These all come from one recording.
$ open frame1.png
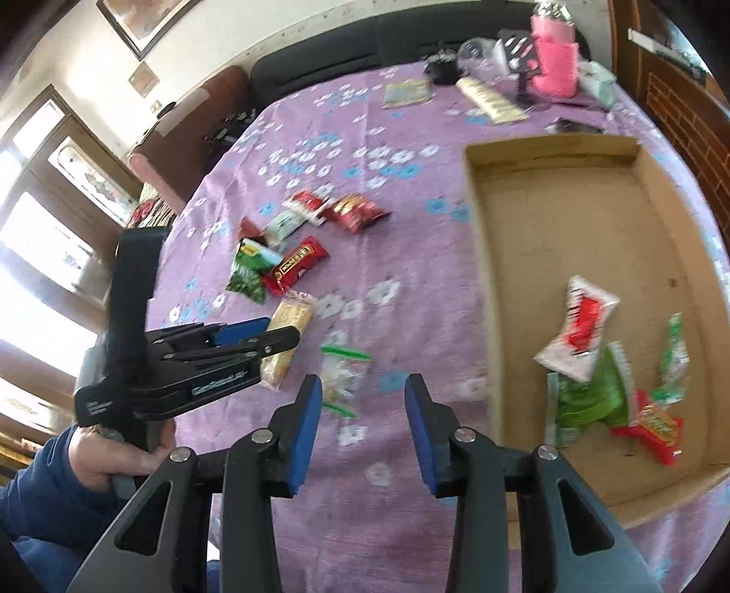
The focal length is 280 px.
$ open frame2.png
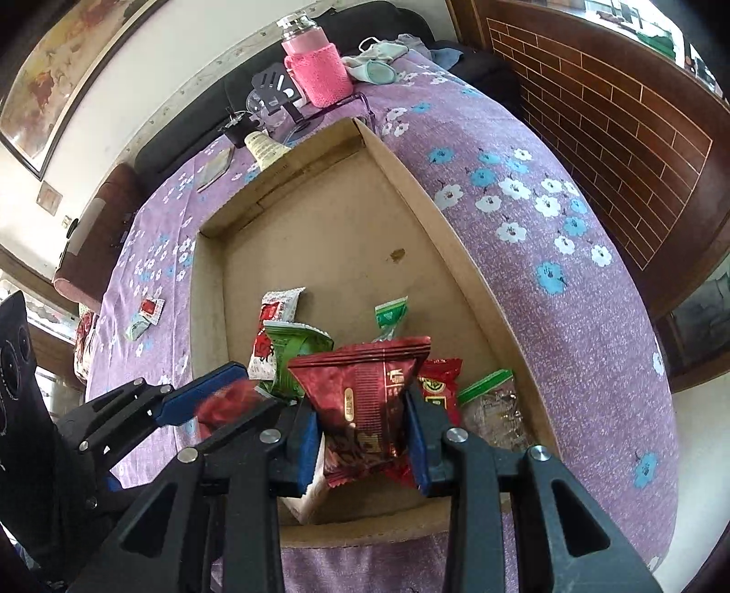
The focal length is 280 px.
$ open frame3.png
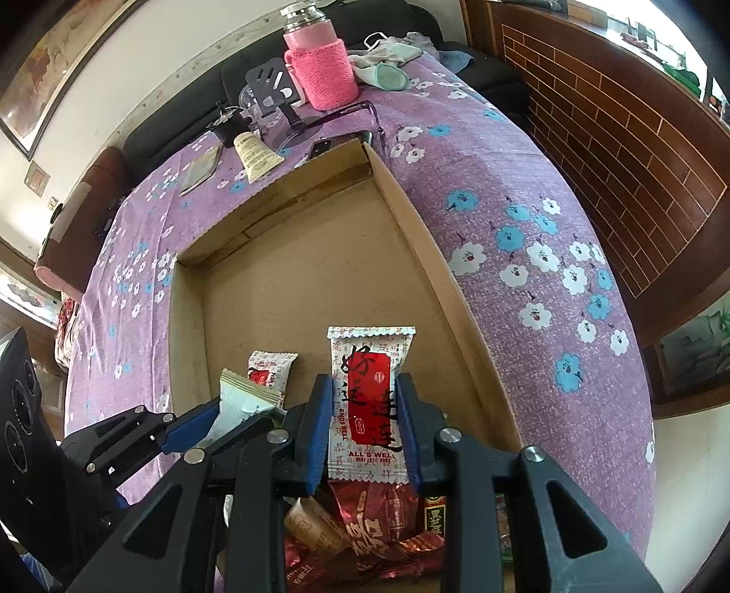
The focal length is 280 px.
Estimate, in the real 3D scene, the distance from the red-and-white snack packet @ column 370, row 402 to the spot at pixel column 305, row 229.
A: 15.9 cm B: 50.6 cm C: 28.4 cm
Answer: A
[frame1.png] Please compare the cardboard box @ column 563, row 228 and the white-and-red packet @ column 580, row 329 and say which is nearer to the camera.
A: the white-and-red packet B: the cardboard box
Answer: A
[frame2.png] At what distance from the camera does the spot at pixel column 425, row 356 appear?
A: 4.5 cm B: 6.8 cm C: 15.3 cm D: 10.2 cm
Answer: D
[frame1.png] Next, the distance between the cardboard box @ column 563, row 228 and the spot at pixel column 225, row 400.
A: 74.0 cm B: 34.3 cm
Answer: B
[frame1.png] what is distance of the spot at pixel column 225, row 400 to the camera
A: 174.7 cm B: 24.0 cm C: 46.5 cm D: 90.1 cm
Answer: B
